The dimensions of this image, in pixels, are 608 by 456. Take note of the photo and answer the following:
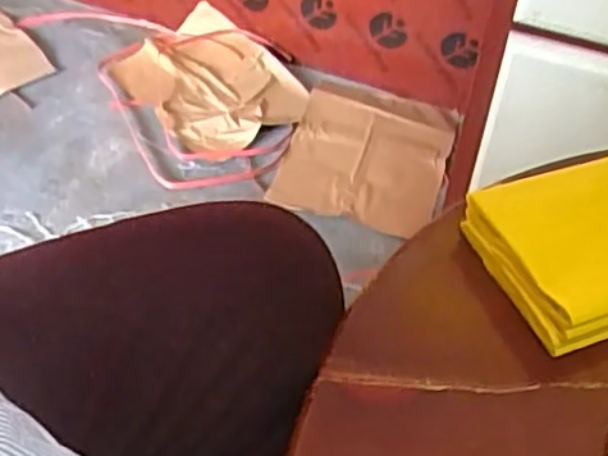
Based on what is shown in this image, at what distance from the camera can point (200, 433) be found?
0.402 meters

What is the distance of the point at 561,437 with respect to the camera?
0.425 metres

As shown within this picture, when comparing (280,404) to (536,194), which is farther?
(536,194)

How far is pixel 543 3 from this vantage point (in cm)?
70.7

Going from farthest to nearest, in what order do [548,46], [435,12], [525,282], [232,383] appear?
[435,12], [548,46], [525,282], [232,383]

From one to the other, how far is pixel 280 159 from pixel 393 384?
2.988ft

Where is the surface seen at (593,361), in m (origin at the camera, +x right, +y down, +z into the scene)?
(0.181, 0.084, 0.472)

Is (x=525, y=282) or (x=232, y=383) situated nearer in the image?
(x=232, y=383)

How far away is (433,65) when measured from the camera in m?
1.414

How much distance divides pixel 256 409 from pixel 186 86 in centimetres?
112.9

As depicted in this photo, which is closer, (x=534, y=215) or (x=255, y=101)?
(x=534, y=215)

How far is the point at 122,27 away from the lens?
63.81 inches

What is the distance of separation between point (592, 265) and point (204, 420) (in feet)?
0.844

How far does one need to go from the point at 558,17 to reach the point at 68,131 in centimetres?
93.2

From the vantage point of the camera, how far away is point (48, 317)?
0.416m

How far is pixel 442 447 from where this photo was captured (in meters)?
0.420

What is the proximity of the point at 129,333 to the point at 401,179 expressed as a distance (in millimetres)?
938

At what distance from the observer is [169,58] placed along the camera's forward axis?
1536 mm

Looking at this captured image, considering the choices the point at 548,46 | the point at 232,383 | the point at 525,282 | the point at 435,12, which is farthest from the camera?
the point at 435,12

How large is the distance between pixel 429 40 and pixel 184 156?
481mm

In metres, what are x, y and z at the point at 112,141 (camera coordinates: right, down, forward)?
(-0.328, -0.147, 1.333)

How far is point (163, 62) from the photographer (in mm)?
1537

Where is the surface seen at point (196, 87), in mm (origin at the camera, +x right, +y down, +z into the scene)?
(-202, -263, 1466)
